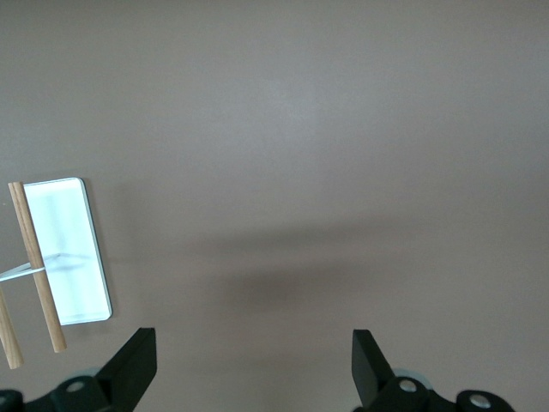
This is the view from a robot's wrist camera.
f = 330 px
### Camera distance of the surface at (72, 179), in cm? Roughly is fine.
Approx. 52 centimeters.

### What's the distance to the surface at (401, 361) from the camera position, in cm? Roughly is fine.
Approx. 56 centimeters.

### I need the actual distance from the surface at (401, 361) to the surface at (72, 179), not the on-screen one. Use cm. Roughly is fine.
Approx. 62 centimeters.

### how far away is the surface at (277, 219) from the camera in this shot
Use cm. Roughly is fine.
Approx. 53 centimeters.

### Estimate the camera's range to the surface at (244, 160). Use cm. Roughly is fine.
Approx. 52 centimeters.

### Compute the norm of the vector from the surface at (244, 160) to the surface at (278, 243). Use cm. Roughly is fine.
Approx. 14 centimeters.

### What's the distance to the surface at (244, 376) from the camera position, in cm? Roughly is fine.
Approx. 57 centimeters.

